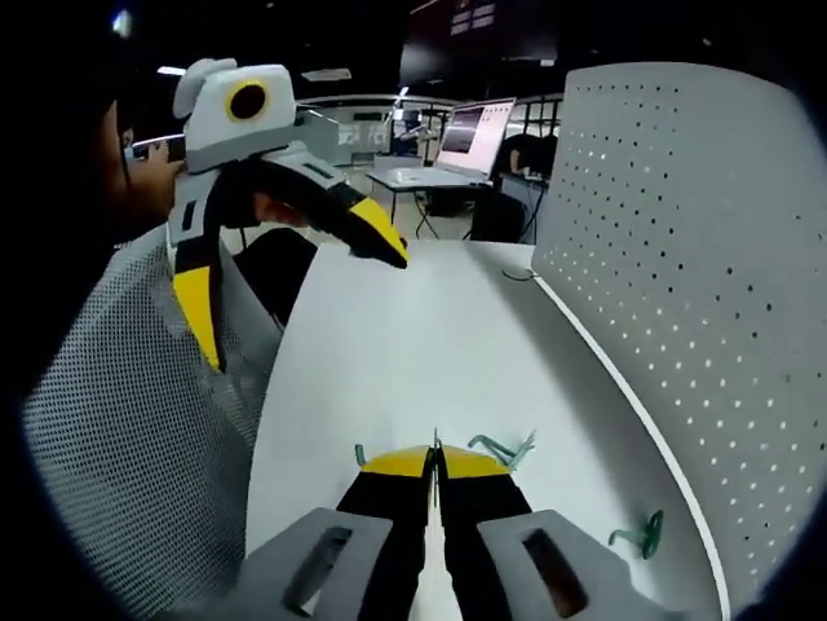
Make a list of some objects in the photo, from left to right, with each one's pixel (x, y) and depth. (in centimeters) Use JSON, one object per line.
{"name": "white folding table", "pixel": [401, 180], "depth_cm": 60.2}
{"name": "laptop", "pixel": [474, 132], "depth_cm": 64.3}

